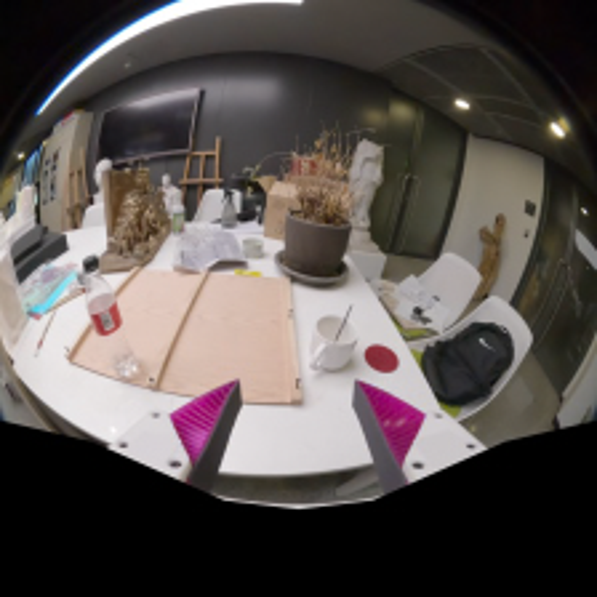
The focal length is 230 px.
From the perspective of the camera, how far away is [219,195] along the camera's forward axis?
1870mm

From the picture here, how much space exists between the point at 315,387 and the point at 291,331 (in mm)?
145

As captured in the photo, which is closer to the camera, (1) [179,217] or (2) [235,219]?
(1) [179,217]

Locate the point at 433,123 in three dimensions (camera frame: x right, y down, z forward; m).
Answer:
(2.069, -2.695, 2.337)

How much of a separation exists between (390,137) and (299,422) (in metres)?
3.447

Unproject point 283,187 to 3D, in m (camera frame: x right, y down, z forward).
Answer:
(-0.076, -0.514, 1.010)

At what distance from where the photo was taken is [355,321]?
2.086ft

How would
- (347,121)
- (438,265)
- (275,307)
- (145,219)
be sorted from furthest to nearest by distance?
(347,121), (438,265), (145,219), (275,307)

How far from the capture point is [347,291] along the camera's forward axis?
2.516 feet

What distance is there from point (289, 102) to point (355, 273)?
94.58 inches

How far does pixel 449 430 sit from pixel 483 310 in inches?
45.36

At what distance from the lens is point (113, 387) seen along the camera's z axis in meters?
0.318

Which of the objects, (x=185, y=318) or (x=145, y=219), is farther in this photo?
(x=145, y=219)

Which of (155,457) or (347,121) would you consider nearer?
(155,457)

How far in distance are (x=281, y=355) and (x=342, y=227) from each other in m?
0.430

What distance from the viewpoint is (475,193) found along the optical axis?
269.4 cm

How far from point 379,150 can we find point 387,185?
0.960 m

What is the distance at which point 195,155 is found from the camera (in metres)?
2.107

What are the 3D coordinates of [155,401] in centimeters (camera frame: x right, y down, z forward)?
(-26.2, 18.9, 33.1)

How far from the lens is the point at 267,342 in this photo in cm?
51.4

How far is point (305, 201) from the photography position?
0.721 m

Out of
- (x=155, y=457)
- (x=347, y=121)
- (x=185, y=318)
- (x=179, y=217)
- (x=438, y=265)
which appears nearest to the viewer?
(x=155, y=457)

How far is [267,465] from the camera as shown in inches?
11.27
